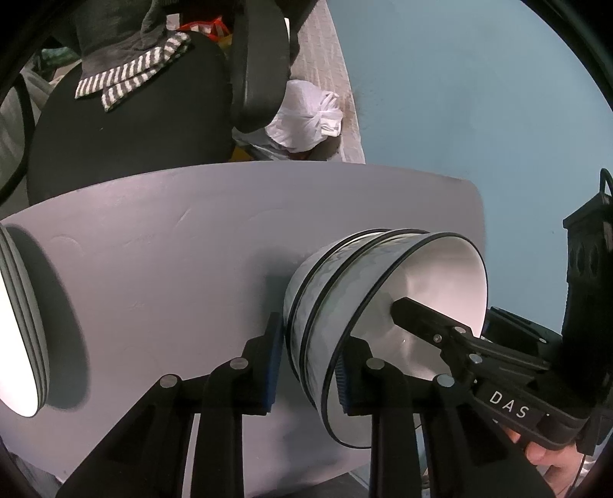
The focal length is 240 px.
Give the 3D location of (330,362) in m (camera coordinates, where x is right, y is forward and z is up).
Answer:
(0.009, 0.070, -0.034)

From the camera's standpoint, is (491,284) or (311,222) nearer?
(311,222)

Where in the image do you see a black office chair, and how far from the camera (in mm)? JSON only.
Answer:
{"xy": [134, 134], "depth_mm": 261}

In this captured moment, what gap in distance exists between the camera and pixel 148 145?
0.903 feet

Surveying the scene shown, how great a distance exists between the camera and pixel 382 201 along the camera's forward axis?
17.8cm

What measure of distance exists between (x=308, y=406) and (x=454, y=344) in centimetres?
13.8

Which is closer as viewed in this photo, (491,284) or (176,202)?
(176,202)

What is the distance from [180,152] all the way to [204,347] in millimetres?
295

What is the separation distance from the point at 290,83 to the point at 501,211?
482mm

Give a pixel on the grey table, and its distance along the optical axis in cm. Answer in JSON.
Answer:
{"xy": [172, 249], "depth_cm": 12.7}

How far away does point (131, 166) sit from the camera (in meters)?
0.27

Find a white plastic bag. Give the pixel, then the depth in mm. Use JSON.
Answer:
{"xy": [306, 115], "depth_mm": 449}

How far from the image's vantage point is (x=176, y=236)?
0.13 m

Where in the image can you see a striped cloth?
(130,76)

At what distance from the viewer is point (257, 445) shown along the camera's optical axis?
15.9cm

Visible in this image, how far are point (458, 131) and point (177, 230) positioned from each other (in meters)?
0.35

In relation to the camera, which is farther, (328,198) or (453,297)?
(328,198)

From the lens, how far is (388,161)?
15.69 inches

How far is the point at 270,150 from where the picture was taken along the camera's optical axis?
535mm

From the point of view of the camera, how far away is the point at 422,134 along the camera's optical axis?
1.011ft

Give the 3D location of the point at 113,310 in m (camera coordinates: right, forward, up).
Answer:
(-0.124, 0.114, -0.035)
